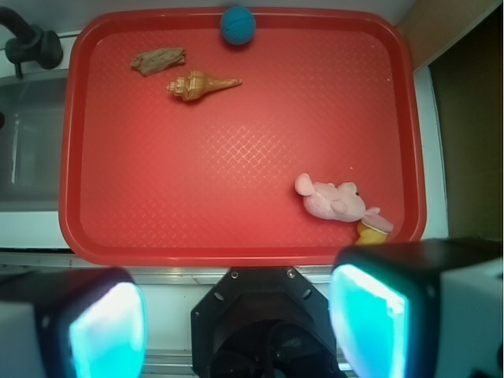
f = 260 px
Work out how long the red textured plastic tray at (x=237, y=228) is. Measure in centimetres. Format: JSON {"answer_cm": 43.7}
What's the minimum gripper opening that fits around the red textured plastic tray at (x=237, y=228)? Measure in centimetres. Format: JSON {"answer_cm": 27.2}
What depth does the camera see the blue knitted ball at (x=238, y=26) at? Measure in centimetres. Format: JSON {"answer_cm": 30.7}
